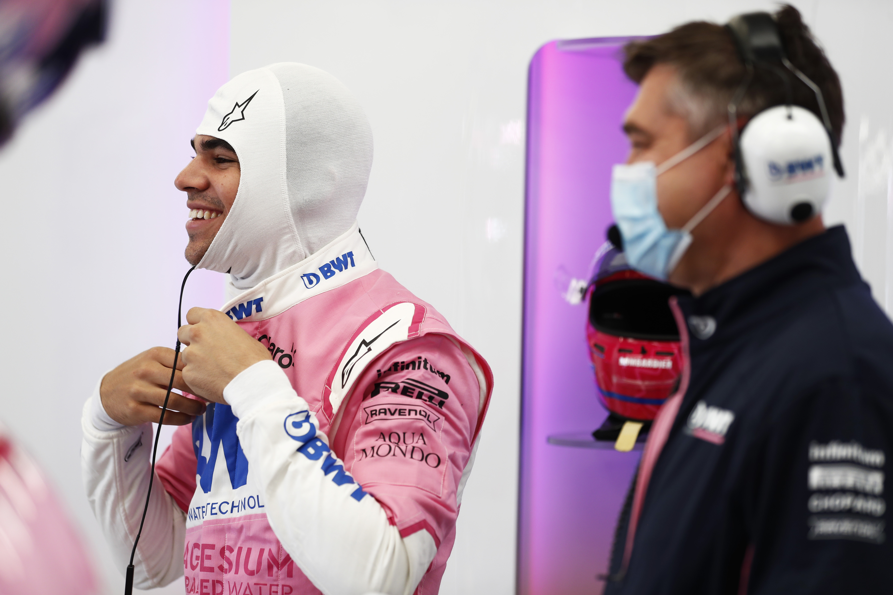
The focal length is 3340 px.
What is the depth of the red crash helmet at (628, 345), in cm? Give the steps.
Edges: (616, 248), (633, 420)
True span ≈ 21.9 cm
Apparent span = sqrt((633 - 616)^2 + (420 - 248)^2) = 173 px
Depth = focal length * true span / apparent span = 3340 * 21.9 / 173 = 422.8 cm
